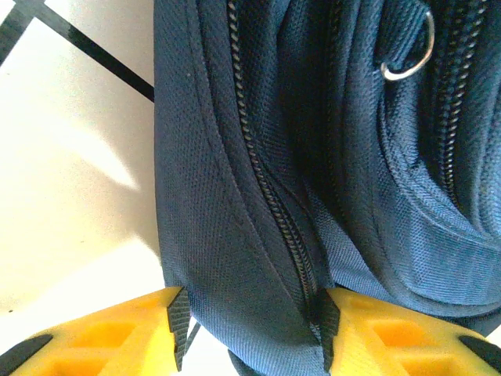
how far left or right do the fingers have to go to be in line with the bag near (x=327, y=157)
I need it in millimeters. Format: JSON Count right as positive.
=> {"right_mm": 22}
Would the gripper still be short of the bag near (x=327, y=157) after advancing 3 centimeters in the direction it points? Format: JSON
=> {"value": false}
